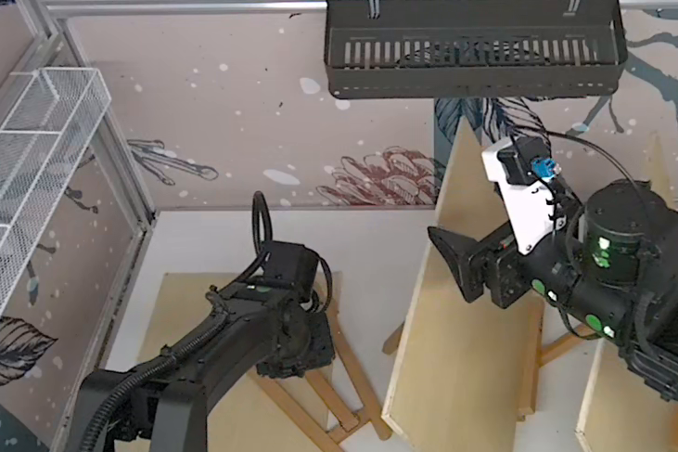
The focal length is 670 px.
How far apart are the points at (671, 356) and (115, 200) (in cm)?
104.5
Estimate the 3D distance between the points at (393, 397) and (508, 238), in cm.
19.0
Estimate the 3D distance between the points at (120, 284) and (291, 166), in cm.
36.6
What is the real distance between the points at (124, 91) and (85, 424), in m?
0.73
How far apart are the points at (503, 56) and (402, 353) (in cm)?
59.9
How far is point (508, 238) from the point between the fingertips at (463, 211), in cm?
10.1
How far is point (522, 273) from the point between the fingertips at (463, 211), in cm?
10.8
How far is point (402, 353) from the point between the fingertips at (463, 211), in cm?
15.1
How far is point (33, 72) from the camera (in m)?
0.90
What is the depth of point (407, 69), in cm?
106.0
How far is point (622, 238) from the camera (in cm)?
46.1
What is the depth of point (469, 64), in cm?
106.0
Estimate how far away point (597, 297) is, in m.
0.53
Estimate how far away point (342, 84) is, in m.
0.93
